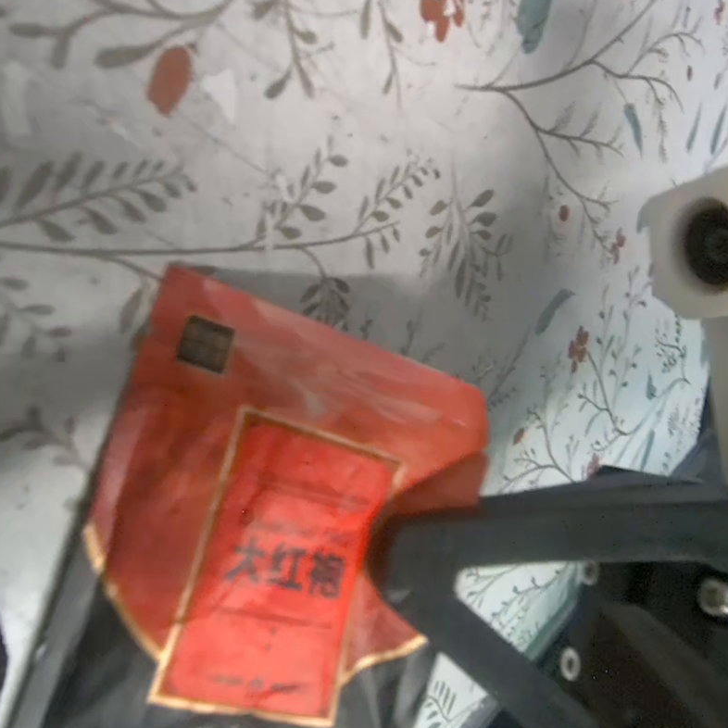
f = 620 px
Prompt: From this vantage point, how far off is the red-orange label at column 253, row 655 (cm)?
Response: 12.5 centimetres

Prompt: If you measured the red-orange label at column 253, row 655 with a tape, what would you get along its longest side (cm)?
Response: 5.5 centimetres

